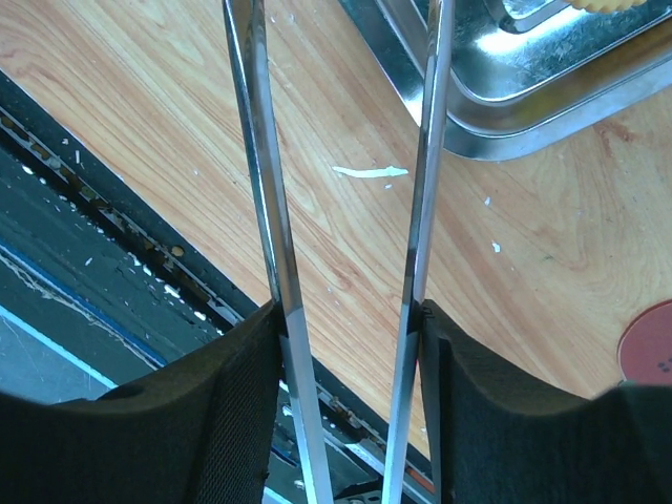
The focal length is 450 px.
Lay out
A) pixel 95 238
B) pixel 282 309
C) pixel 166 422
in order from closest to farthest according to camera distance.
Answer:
pixel 166 422 → pixel 282 309 → pixel 95 238

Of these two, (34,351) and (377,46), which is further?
(34,351)

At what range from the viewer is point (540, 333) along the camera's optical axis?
24.1cm

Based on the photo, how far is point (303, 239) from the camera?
0.777ft

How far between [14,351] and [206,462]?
0.350 m

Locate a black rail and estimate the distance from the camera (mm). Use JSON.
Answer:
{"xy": [57, 179], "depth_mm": 255}

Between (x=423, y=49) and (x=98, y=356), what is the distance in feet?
0.988

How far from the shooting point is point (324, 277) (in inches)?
9.82

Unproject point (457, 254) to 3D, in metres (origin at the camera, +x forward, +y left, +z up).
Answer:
(0.222, -0.061, -0.001)

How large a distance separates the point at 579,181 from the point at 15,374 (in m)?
0.417

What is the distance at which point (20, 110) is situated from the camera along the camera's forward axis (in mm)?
248

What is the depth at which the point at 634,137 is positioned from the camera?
6.70 inches

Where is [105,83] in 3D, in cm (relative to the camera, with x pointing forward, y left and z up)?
(20.7, 10.2, 7.5)

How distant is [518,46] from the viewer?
6.32 inches

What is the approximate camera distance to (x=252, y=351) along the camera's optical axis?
10.5 cm

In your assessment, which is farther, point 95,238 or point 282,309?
point 95,238

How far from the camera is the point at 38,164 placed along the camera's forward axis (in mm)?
252
